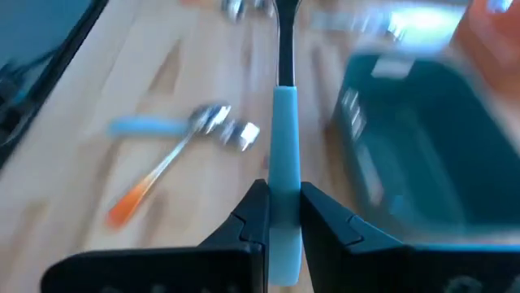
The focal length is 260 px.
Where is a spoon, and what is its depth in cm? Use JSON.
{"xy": [208, 116], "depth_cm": 30.1}
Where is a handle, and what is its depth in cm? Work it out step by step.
Location: (284, 179)
Edges: (270, 186), (300, 186)
Span in the image = 300 - 270 = 30 px
Real span ≈ 1.1 cm
Depth = focal length · real span / span in the image = 260 · 1.1 / 30 = 9.5 cm
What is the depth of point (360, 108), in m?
0.324
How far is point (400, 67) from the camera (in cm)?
31.0
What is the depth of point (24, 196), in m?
0.233
